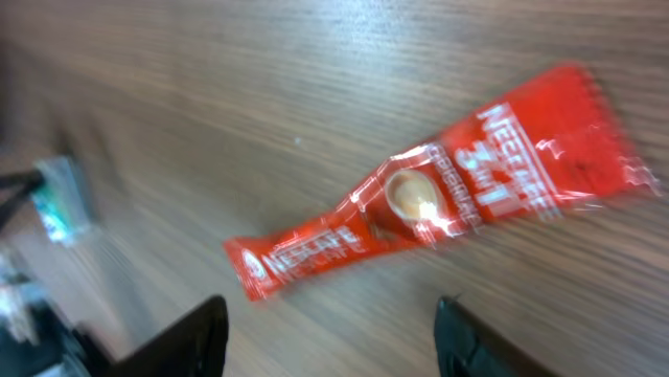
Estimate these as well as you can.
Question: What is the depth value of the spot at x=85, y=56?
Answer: about 24.8 cm

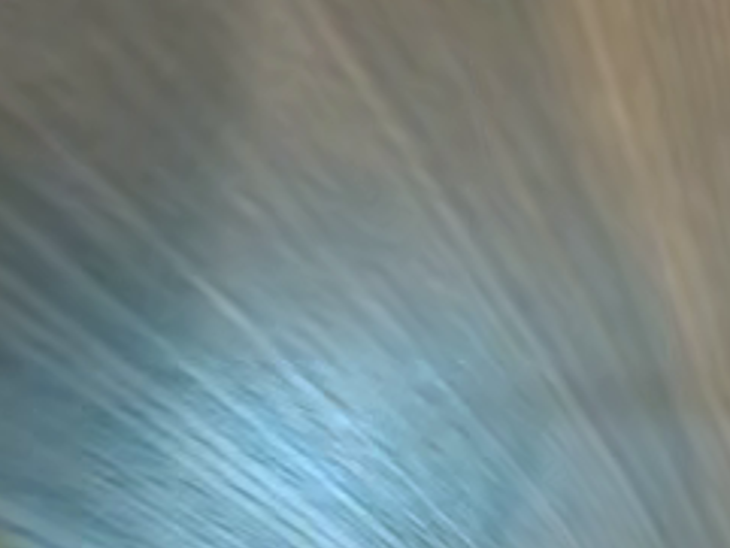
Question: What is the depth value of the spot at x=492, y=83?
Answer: about 13.4 cm

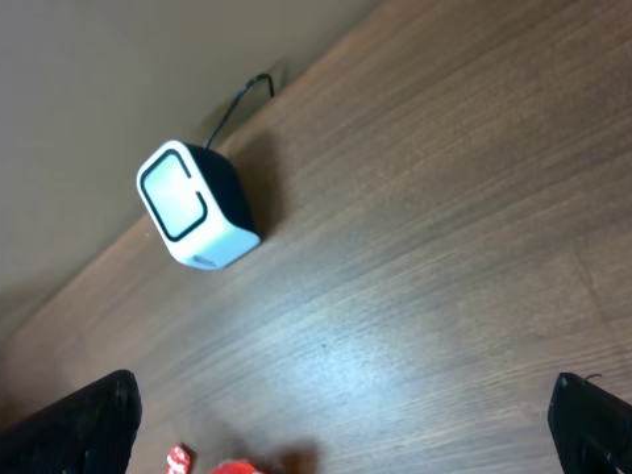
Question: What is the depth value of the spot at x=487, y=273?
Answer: about 31.9 cm

